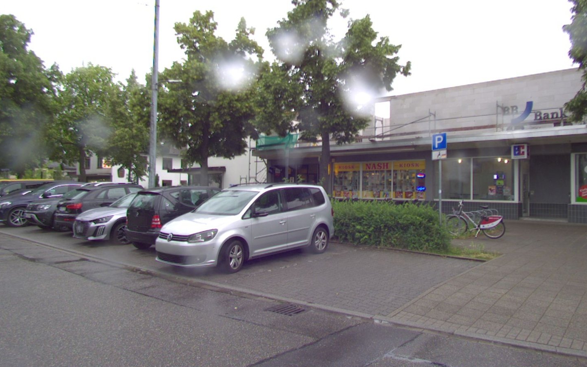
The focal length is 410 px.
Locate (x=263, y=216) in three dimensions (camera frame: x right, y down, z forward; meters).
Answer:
(-0.58, 0.62, 8.04)

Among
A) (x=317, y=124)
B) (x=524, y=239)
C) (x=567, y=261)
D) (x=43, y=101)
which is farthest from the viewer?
(x=43, y=101)

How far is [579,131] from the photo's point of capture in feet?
50.3

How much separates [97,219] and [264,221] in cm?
541

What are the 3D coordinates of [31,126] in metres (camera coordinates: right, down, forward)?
(-17.48, -3.69, 27.88)

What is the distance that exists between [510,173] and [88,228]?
20018 mm

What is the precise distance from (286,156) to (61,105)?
56.3ft

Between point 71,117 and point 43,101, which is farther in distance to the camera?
point 71,117

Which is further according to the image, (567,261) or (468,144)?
(468,144)

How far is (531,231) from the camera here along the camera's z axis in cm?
1427

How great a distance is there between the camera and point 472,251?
9.65 m

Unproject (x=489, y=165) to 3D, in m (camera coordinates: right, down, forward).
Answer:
(10.81, -0.96, 22.22)

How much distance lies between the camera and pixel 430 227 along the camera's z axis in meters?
10.1

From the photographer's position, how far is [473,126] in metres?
18.2

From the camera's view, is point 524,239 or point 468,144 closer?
point 524,239

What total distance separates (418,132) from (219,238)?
15099 mm

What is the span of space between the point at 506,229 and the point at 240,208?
10204 mm

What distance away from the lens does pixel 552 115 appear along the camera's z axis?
16.9 meters

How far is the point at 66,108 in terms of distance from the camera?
1324 inches

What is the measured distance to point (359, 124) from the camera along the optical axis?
15.9m

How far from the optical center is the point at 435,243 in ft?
32.2

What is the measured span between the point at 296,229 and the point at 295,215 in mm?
287

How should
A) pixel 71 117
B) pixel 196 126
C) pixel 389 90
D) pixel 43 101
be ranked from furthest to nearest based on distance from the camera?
pixel 71 117
pixel 43 101
pixel 196 126
pixel 389 90
